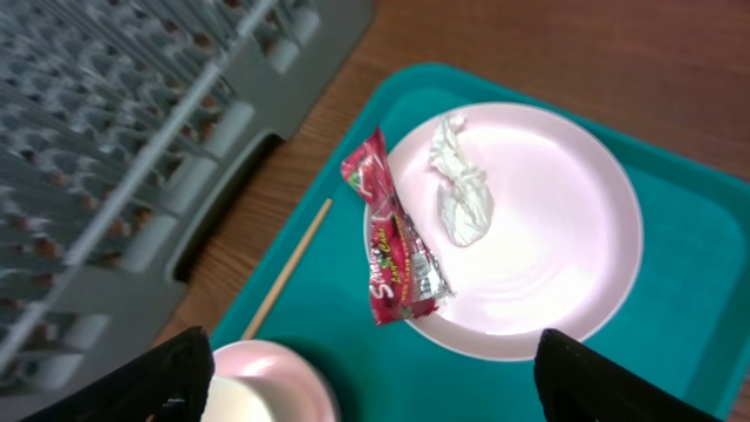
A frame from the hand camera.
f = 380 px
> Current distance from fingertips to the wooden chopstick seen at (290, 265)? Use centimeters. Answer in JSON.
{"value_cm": 22.6}
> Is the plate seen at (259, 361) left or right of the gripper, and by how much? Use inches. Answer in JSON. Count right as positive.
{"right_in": -3.0}
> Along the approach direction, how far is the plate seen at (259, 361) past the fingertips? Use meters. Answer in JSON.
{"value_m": 0.117}
